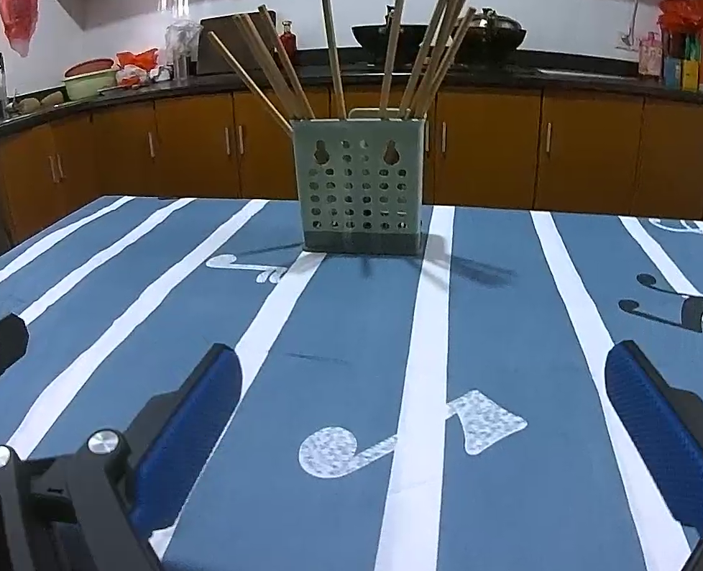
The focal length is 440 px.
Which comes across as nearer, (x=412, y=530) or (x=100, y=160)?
(x=412, y=530)

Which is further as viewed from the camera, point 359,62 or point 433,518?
point 359,62

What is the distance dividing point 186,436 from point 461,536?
161 millimetres

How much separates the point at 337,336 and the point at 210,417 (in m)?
0.24

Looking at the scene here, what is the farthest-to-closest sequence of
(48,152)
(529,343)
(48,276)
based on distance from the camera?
(48,152) → (48,276) → (529,343)

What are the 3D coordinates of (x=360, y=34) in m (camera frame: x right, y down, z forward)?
(0.007, -0.978, 1.544)

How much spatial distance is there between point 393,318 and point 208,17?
2.21m

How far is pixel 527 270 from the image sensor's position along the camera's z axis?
1.367 feet

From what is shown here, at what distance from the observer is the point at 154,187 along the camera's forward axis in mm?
1762

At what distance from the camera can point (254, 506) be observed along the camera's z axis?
213mm

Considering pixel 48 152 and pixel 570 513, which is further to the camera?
pixel 48 152

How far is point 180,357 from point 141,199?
1.481ft

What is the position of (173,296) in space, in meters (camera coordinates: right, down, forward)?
(-0.174, 0.015, 0.406)

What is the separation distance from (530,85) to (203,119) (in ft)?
4.07

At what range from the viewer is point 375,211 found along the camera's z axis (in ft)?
1.47

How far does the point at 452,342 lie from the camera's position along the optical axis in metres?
0.33

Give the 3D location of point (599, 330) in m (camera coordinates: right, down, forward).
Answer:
(0.199, 0.042, 0.319)

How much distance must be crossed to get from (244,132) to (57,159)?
84.3 centimetres

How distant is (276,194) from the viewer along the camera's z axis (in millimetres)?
1682

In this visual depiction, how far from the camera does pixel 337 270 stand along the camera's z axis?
1.443 feet

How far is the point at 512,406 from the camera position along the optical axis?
10.34 inches

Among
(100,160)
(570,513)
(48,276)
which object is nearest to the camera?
(570,513)

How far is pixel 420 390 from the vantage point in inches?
11.26
